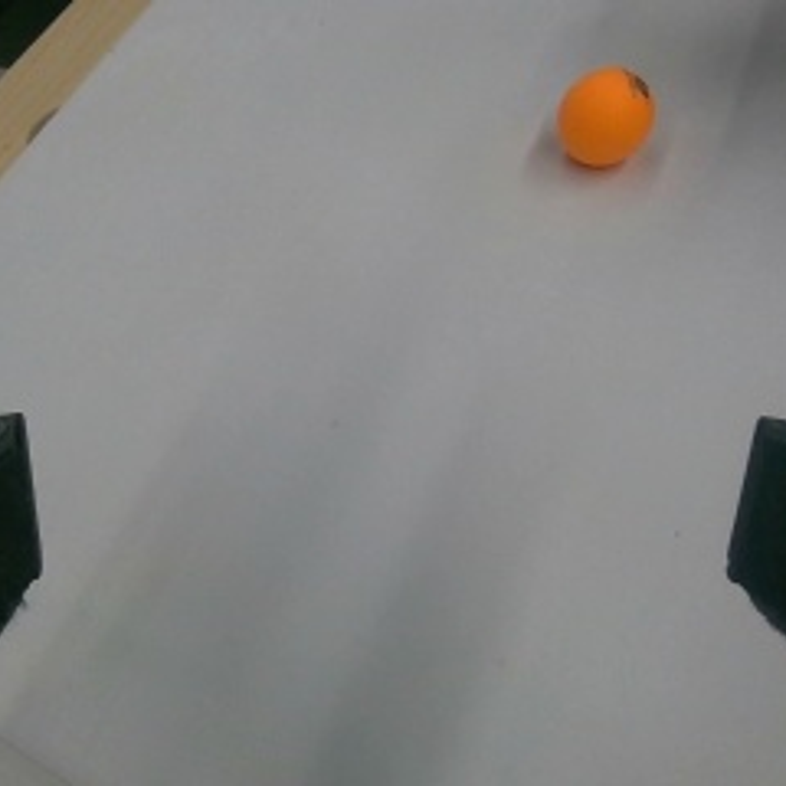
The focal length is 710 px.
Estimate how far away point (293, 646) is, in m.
0.244
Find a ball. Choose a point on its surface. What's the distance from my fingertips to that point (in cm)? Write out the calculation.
Where the fingertips would meet: at (381, 440), depth ≈ 11.4 cm
Ball: at (607, 116), depth ≈ 29.7 cm
Ahead = object depth - fingertip depth = 29.7 - 11.4 = 18.3 cm
Right of the fingertips ≈ 11.0 cm
Down from the fingertips ≈ -12.4 cm
Straight-line distance = √(ahead² + right² + down²) = √(18.3² + 11.0² + (-12.4)²) = 24.7 cm
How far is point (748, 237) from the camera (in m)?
0.293
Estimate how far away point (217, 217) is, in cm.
36.0
